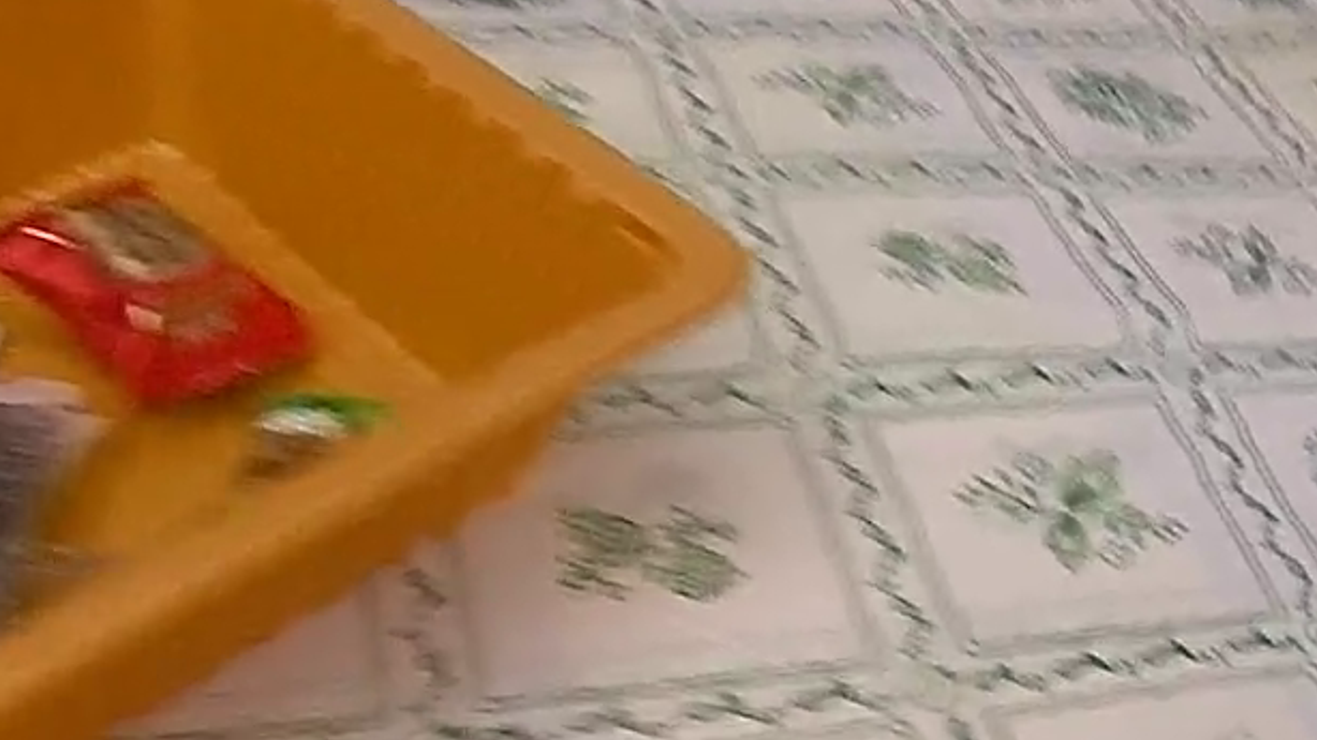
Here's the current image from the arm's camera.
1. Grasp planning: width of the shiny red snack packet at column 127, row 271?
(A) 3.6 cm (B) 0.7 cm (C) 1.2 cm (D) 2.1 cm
(A) 3.6 cm
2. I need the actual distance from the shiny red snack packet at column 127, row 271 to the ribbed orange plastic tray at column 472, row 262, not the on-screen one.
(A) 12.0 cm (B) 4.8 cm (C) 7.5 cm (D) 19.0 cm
(C) 7.5 cm
